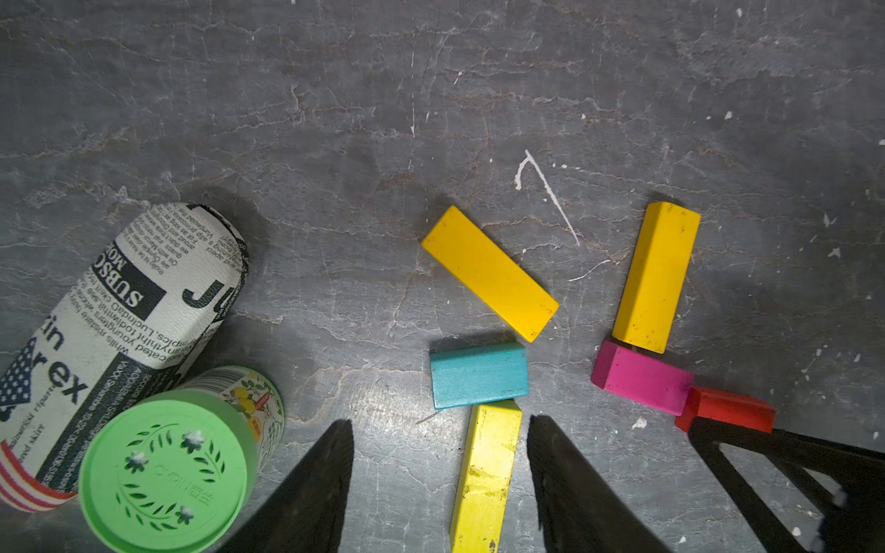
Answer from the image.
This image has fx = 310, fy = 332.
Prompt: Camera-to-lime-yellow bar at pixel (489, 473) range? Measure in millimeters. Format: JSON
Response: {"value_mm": 195}

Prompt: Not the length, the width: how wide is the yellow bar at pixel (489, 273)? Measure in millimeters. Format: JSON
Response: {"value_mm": 30}

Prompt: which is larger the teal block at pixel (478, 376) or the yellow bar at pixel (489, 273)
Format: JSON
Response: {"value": "yellow bar"}

